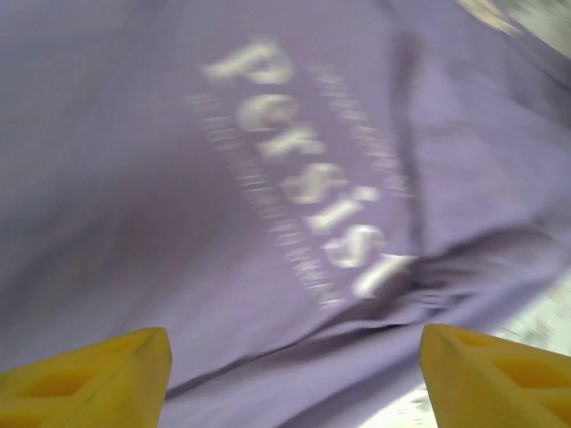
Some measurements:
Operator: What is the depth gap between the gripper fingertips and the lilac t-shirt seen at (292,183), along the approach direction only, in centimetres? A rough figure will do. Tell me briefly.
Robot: The lilac t-shirt seen at (292,183): 15 centimeters.
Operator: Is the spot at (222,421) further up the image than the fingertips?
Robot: No.
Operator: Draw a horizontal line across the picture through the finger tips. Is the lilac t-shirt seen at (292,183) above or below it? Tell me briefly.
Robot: The lilac t-shirt seen at (292,183) appears above the finger tips in the picture.
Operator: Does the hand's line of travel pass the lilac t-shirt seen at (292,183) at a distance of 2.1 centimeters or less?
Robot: yes
